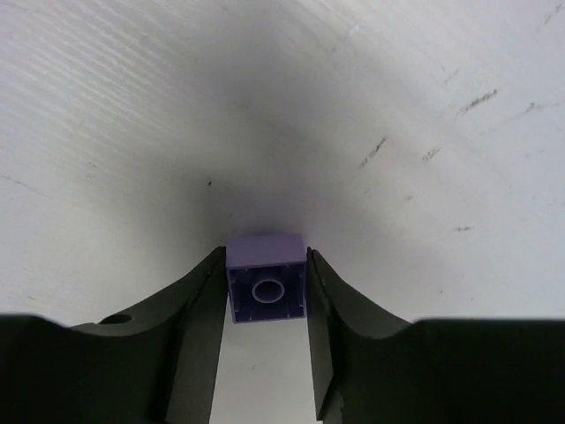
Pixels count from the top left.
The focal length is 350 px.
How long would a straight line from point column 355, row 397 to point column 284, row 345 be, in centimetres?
They're about 14.1 cm apart.
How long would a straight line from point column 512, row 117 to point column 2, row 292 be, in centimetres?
They're about 22.9 cm apart.
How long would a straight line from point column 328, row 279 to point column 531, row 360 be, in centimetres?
They're about 7.6 cm apart.
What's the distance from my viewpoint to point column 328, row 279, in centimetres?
About 10.6 cm.
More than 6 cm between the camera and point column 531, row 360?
No.
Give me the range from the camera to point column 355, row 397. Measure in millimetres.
Maybe 61 mm.
